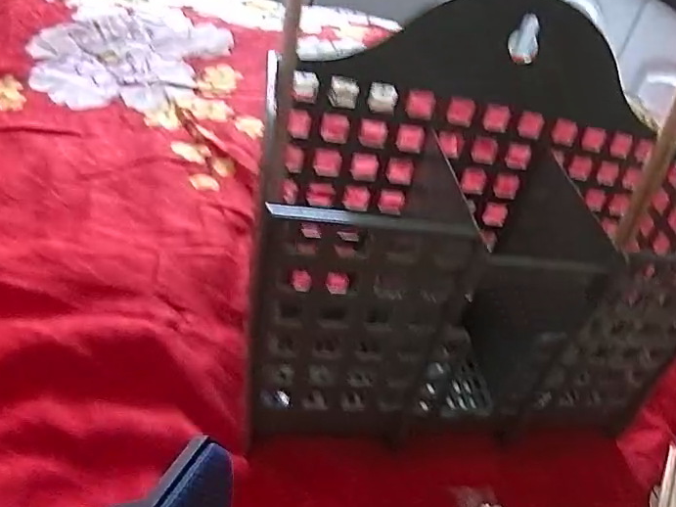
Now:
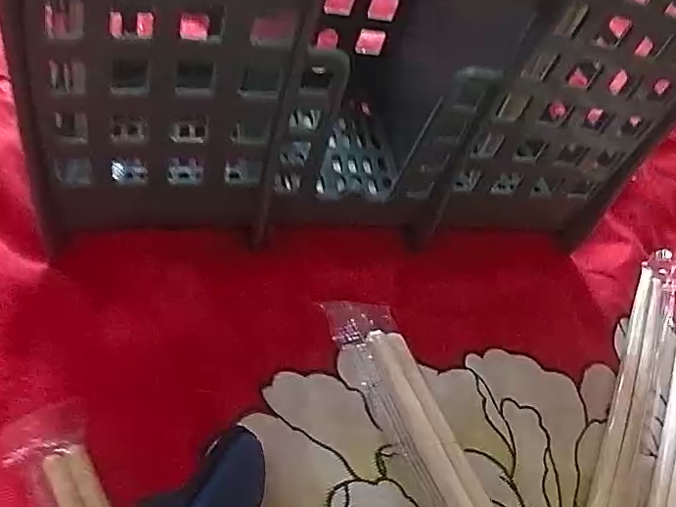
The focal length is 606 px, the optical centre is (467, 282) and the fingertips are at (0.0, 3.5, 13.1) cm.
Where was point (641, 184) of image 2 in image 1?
[669, 382]
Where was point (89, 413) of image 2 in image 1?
out of view
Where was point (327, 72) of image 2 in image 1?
[452, 341]
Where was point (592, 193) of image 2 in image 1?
[630, 398]
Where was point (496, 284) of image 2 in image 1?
[563, 468]
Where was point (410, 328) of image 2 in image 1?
[507, 502]
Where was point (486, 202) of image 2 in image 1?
[556, 411]
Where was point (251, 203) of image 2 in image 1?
[395, 421]
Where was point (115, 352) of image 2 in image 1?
out of view
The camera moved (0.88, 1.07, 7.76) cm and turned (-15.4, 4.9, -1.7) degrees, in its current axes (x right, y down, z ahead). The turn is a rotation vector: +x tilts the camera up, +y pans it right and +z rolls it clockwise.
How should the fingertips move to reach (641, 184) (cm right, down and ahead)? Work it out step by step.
Match in image 1: (669, 382)
Lens distortion: too large to triangulate
Depth ≈ 23.3 cm
Right of the camera ≈ 7.0 cm
Down from the camera ≈ -3.9 cm
Offset = (right, down, depth) − fingertips = (7.0, -3.9, 23.3) − (0.0, 3.5, 13.1) = (7.0, -7.4, 10.2) cm
Is that point where the fingertips would close? no
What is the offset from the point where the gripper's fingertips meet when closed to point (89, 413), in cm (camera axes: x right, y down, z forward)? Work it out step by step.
Match in image 1: out of view, so can't triangulate
Depth ≈ 11.1 cm
Right of the camera ≈ -8.2 cm
Down from the camera ≈ 2.9 cm
Offset = (right, down, depth) − fingertips = (-8.2, 2.9, 11.1) − (0.0, 3.5, 13.1) = (-8.2, -0.6, -2.0) cm
Is that point where the fingertips would close? no
